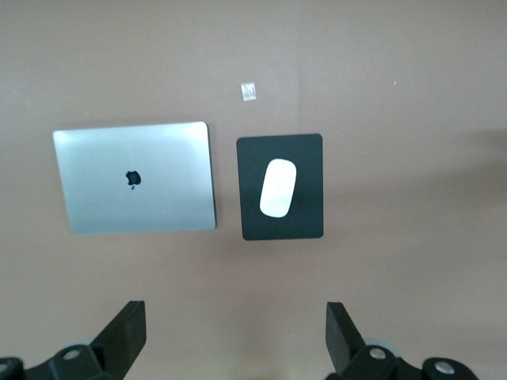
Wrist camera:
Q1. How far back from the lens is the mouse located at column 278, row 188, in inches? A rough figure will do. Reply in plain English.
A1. In this image, the depth of the mouse located at column 278, row 188 is roughly 24 inches.

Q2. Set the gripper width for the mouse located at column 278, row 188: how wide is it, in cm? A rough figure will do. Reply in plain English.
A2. The true width of the mouse located at column 278, row 188 is 6 centimeters.

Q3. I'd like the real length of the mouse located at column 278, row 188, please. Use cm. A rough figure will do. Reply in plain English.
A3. The maximum extent of the mouse located at column 278, row 188 is roughly 11 centimeters.

